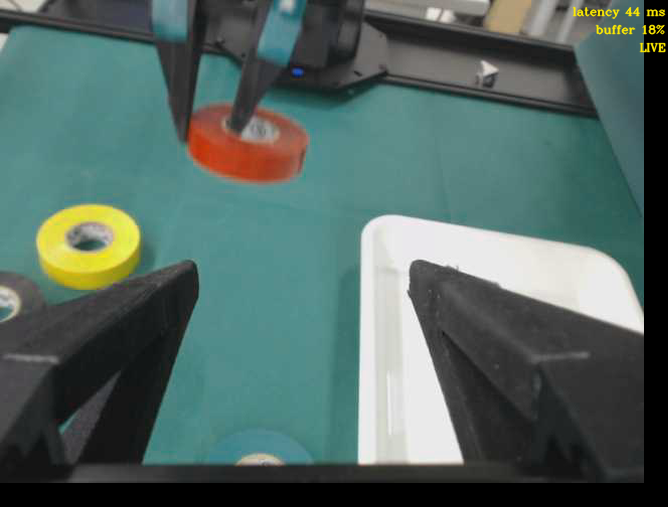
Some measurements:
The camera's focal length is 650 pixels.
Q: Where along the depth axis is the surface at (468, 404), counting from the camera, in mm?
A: around 123 millimetres
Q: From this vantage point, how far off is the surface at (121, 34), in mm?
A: around 707 millimetres
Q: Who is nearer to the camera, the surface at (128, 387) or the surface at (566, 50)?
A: the surface at (128, 387)
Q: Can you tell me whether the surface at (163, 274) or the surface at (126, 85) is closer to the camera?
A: the surface at (163, 274)
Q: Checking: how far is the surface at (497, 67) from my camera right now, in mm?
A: around 818 millimetres
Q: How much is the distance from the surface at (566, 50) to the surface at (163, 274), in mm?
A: around 842 millimetres
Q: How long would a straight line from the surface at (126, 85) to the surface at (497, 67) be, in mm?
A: around 453 millimetres
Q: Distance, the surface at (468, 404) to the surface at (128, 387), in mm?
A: around 65 millimetres
